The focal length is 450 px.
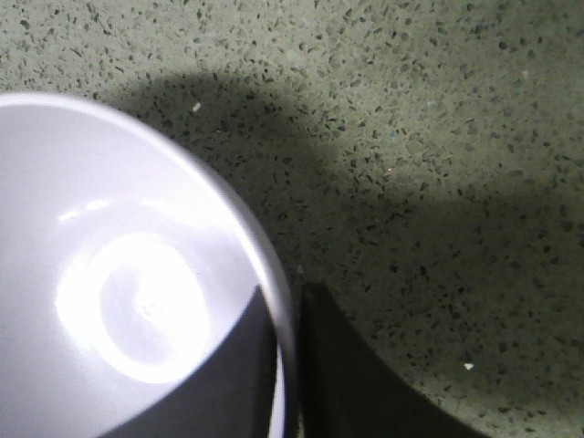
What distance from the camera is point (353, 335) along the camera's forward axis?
0.091 m

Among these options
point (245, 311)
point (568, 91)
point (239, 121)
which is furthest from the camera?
point (239, 121)

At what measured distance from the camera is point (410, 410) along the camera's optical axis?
0.217 feet

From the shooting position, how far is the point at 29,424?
0.491 feet

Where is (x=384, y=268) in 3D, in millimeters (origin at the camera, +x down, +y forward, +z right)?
(20, 144, 29)

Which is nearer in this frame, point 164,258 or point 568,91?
point 568,91

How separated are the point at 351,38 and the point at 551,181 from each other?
0.236 feet

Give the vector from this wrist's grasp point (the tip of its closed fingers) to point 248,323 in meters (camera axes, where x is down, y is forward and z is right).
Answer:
(-0.006, -0.026, -0.009)

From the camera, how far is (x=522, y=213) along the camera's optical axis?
0.133m

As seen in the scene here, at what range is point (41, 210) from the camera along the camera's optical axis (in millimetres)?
152

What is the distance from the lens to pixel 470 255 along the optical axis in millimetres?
137

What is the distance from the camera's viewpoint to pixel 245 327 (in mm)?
93

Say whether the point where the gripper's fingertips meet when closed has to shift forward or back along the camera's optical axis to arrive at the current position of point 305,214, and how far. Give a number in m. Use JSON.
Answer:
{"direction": "forward", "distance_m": 0.028}

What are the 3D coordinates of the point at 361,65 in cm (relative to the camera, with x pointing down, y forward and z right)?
(-4.4, 14.1, 2.2)

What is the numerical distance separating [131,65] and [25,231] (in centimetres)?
6.7

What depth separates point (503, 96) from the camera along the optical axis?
132 mm

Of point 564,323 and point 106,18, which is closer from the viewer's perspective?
point 564,323

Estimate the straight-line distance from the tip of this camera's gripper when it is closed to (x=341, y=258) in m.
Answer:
0.033

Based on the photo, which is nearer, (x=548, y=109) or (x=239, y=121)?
(x=548, y=109)

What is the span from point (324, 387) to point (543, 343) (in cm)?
9.1

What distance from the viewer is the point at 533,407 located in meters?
0.136

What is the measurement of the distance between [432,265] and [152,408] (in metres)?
0.099

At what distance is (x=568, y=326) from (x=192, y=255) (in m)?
0.117

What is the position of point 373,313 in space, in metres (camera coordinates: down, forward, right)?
(0.034, 0.145, 0.026)

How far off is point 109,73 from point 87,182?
0.042 m

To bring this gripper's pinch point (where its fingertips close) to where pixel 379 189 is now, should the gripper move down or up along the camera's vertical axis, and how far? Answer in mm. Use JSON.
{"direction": "up", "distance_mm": 35}

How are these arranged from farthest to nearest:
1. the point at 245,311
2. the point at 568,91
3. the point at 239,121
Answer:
the point at 239,121 > the point at 568,91 > the point at 245,311
